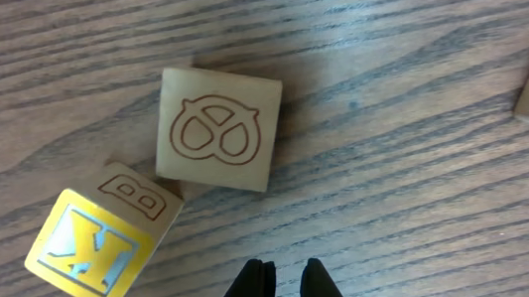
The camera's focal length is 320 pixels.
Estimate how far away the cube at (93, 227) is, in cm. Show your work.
Real size ≈ 3.0 cm
Edge pixels: (55, 205), (147, 259)
Apparent size = √((147 − 55)² + (259 − 205)²) = 107 px
Distance = focal length × real size / apparent size = 320 × 3.0 / 107 = 9.0 cm
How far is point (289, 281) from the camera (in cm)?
12.9
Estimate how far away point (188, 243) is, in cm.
12.5
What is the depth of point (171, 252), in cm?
12.6
